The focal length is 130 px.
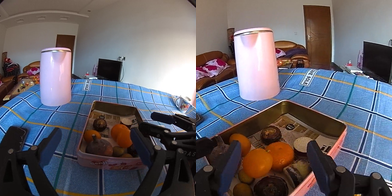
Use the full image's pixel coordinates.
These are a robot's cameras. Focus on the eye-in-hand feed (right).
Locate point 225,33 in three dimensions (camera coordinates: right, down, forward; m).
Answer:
(-2.139, -2.204, 3.506)

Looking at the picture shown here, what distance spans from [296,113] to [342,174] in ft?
0.701

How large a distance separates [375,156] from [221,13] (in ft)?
15.645

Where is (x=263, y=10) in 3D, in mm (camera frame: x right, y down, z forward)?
(-867, -2850, 3489)

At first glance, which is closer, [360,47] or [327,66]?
[360,47]

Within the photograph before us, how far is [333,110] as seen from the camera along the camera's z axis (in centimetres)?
32.6

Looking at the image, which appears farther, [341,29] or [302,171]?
[341,29]

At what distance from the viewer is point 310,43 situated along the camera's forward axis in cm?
407.5

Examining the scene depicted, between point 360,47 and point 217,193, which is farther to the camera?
point 360,47

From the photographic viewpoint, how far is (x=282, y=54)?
3.372 metres

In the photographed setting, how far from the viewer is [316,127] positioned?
25.5 cm

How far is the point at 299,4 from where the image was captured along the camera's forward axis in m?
3.449

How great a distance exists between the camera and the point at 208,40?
279.0 centimetres

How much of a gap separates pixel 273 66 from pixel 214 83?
1.950 metres

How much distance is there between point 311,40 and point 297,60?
138.4cm

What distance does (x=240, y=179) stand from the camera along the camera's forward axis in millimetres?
139

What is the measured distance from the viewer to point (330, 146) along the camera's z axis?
0.211 m

